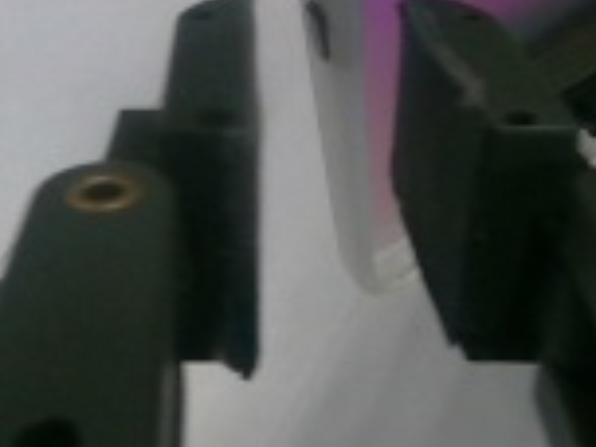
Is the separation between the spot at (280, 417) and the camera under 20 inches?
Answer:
Yes.
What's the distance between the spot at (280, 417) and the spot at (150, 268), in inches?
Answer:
7.5 inches.
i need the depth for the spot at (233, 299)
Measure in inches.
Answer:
3.6 inches.
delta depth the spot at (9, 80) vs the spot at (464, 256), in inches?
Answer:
6.7 inches.
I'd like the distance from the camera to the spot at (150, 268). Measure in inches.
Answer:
2.8 inches.
